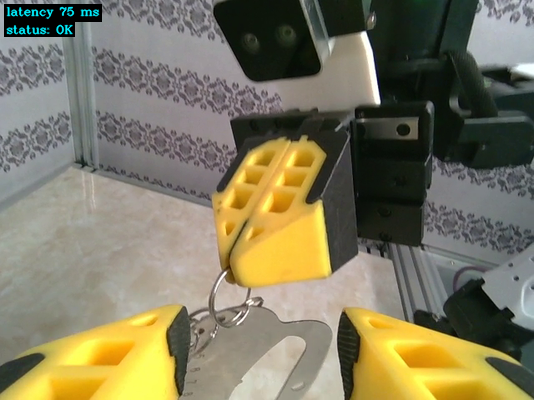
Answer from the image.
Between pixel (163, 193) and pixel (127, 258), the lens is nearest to pixel (127, 258).
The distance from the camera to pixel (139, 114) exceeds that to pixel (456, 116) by 504 millimeters.
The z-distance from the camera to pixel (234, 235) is 122 millimeters.
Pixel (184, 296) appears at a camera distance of 485 millimeters.
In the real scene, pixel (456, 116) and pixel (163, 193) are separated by 621 millimeters, point to point.
